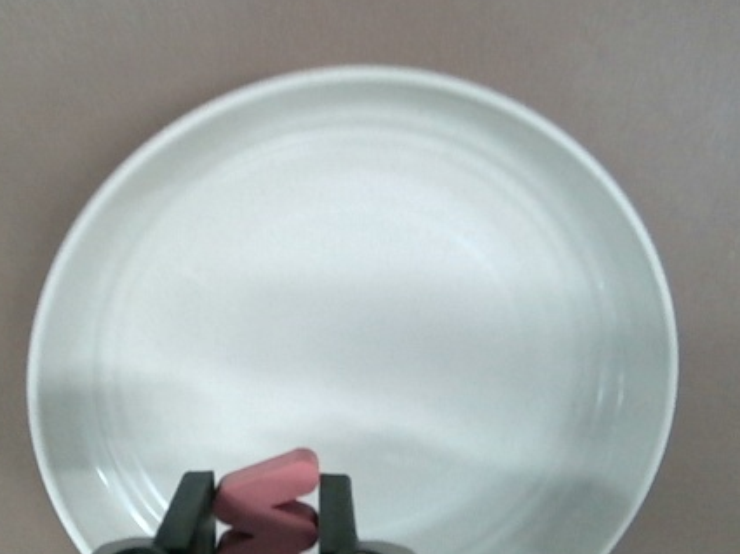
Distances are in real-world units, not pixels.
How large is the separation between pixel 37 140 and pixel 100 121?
0.067 ft

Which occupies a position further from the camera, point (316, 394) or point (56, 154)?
point (316, 394)

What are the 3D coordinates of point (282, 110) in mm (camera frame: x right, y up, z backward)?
(-25, 47, -190)

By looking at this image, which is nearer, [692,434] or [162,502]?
[162,502]

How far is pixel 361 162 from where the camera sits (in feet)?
0.67

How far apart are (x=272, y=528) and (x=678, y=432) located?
16.6cm

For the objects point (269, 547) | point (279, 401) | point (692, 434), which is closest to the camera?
point (269, 547)

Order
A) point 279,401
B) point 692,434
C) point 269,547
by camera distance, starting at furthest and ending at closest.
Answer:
point 692,434, point 279,401, point 269,547

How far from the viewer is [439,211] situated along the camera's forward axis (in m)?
0.21

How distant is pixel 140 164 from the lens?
0.18 meters

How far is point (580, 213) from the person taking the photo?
0.21 metres

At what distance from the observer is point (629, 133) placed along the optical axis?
22.3 cm

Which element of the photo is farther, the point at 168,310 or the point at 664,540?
the point at 664,540

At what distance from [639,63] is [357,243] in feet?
0.34

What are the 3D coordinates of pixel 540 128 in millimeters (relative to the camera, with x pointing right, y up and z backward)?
(46, 41, -188)

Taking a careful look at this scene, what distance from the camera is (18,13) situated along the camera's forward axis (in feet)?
0.62

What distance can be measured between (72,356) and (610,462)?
0.578 ft

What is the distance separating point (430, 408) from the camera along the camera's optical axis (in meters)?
0.23

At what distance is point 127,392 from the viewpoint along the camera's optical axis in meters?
0.21

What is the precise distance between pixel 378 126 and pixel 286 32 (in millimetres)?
40

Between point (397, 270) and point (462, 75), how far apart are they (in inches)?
2.52

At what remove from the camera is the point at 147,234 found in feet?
0.65

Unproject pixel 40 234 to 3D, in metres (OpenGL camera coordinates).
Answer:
(-0.104, 0.013, -0.204)
